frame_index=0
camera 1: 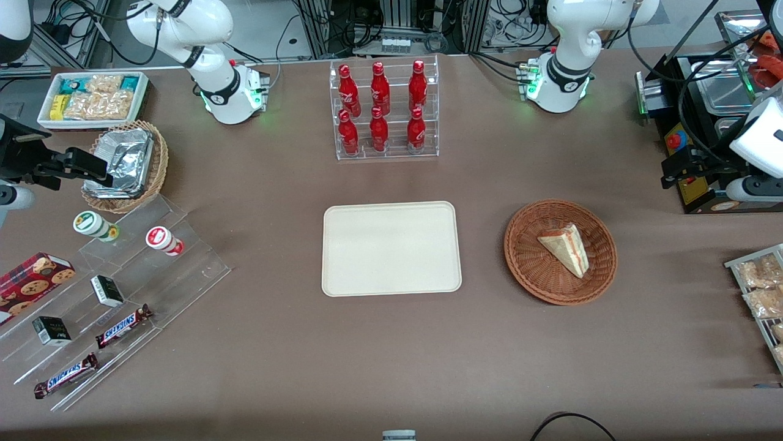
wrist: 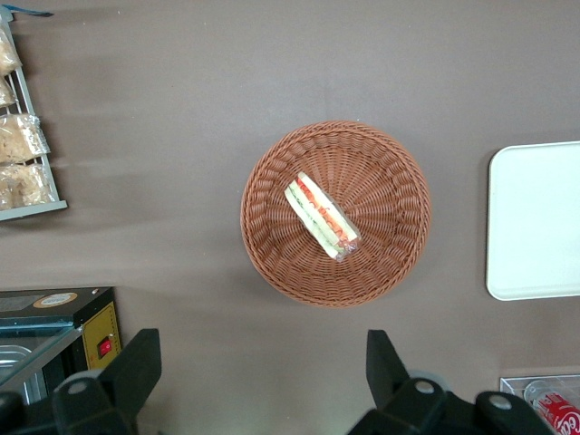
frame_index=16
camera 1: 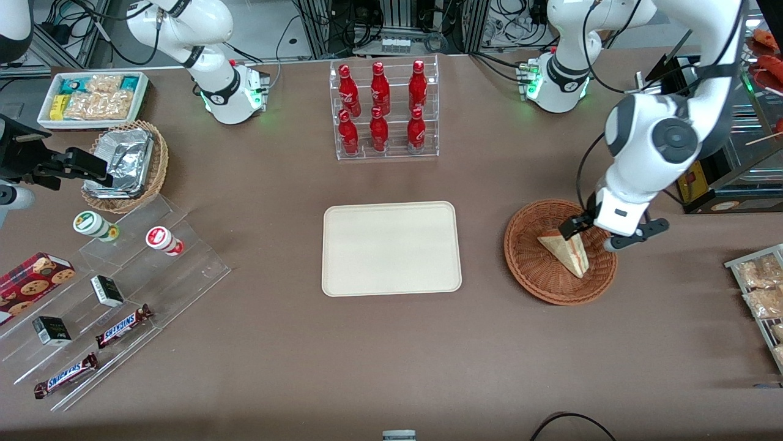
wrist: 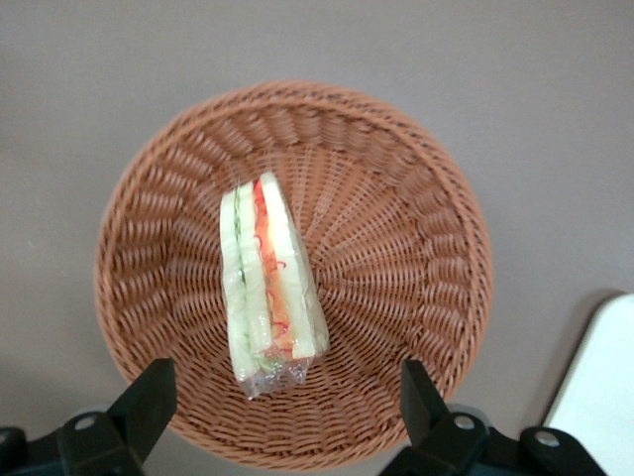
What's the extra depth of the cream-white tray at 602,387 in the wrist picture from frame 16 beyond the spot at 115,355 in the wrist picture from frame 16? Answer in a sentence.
It's 63 millimetres farther away.
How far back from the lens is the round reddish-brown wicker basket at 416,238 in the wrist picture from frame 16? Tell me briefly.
About 319 millimetres.
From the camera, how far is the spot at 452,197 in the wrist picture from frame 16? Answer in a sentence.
I'd estimate 277 millimetres.
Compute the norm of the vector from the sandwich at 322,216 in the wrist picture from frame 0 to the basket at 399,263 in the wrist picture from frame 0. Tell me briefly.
Around 161 millimetres, point to point.
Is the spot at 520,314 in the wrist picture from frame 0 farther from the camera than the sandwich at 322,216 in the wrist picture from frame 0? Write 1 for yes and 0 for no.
1
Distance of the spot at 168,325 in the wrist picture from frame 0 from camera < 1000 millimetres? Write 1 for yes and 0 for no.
1
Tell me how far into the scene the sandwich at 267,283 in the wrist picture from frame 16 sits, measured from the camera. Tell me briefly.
Approximately 241 millimetres.
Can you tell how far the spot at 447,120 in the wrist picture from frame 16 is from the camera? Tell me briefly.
Close to 323 millimetres.
